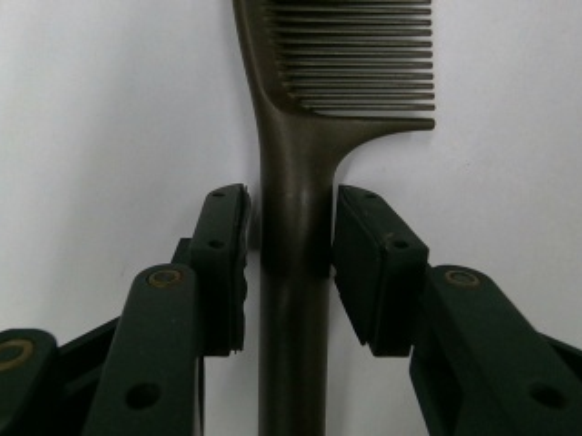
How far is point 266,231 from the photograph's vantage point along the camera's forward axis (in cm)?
9.5

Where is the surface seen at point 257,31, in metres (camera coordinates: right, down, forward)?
(-0.008, -0.043, 0.090)

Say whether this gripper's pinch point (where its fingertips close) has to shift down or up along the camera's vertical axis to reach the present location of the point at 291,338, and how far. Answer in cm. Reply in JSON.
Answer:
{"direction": "down", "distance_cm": 2.7}

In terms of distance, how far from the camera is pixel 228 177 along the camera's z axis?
0.366 ft

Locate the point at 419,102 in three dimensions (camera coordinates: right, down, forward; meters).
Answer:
(0.034, -0.031, 0.107)

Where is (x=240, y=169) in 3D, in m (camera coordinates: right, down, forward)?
(-0.014, -0.014, 0.112)

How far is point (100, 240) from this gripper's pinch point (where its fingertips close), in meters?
0.06

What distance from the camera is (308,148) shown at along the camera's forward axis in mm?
92

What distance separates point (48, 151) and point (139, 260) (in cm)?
4.1

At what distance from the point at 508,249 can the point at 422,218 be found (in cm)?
2.7

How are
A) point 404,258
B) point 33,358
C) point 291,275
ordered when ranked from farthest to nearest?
1. point 291,275
2. point 404,258
3. point 33,358

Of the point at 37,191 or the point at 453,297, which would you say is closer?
the point at 453,297

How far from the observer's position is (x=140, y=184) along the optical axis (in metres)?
0.11

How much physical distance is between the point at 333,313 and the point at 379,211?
1.77 inches

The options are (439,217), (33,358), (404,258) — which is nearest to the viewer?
(33,358)

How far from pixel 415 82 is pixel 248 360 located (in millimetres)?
93

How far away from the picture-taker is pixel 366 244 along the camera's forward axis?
3.10 inches

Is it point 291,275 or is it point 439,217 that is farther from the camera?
point 439,217

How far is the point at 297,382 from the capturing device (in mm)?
96

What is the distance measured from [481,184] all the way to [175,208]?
87mm

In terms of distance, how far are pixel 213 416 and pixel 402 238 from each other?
0.292 ft

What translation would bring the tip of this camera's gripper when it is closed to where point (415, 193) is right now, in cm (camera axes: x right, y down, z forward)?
(3.3, -0.9, 0.2)

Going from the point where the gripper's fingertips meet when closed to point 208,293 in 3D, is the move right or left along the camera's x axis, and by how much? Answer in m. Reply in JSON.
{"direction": "left", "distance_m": 0.018}

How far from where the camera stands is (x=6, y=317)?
0.381ft

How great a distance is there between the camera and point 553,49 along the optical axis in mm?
109

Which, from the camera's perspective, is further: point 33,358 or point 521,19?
point 521,19

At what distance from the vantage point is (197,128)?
0.358 feet
